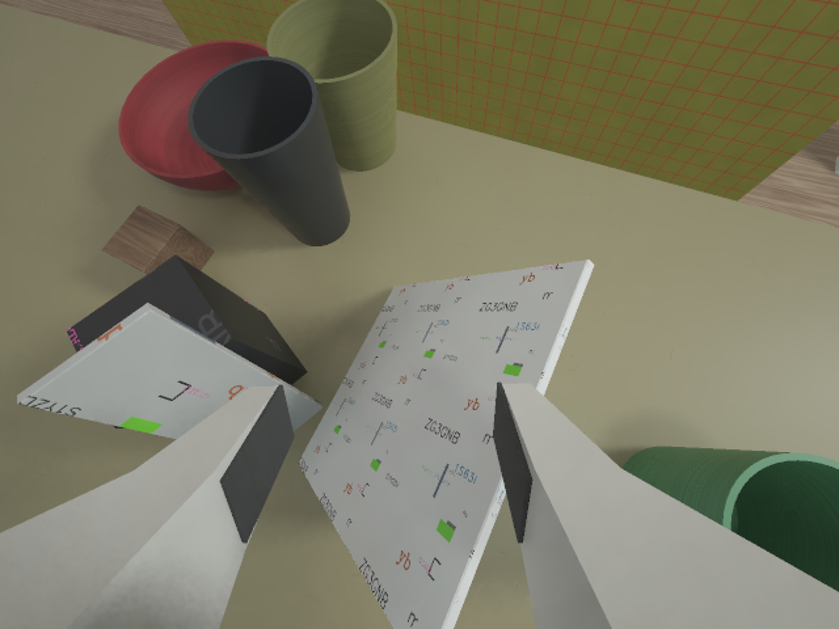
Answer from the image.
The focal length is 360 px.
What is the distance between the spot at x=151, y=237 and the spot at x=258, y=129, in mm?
114
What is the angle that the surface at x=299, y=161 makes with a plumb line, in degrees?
6
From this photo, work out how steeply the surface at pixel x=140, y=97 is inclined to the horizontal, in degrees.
81
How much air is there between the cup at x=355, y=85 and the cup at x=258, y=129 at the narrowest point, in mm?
6
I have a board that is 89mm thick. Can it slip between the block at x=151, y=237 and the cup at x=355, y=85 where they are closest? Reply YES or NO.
YES
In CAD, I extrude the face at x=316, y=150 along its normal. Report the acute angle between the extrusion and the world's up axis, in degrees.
84
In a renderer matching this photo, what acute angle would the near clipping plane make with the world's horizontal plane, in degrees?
19
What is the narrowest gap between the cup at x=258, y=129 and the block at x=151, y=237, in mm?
63
